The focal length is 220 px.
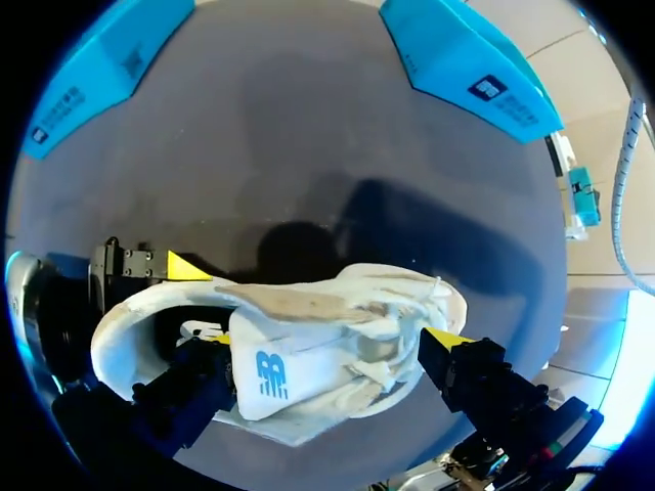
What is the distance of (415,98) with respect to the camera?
0.771ft

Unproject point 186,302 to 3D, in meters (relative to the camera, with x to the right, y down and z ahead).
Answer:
(-0.084, 0.027, 0.093)

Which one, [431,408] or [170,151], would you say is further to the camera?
[431,408]

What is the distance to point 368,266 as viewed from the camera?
0.190 m

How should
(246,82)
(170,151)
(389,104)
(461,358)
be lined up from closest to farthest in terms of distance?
(461,358) < (170,151) < (246,82) < (389,104)

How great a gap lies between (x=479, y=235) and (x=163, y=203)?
378 mm

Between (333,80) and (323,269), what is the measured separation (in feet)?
0.737

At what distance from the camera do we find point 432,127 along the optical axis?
0.240 m

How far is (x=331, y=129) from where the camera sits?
0.199 meters

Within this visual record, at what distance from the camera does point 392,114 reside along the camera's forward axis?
0.222 metres

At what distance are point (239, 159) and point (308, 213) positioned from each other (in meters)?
0.086

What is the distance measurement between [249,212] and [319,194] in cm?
6.6

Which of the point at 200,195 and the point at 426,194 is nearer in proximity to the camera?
the point at 200,195

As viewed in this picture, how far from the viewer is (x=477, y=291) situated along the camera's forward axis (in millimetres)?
253

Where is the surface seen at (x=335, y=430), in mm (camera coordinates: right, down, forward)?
(-8, 211, 191)

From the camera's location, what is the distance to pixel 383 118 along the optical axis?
0.715 ft

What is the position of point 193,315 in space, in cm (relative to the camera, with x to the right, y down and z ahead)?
(-10.6, 4.6, 12.3)

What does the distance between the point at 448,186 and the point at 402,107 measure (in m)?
0.120

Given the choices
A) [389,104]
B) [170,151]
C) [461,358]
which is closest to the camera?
[461,358]

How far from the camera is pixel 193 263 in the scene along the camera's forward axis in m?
0.160

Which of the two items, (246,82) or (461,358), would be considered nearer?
(461,358)

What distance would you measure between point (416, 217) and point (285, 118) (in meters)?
0.175

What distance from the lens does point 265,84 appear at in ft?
0.584
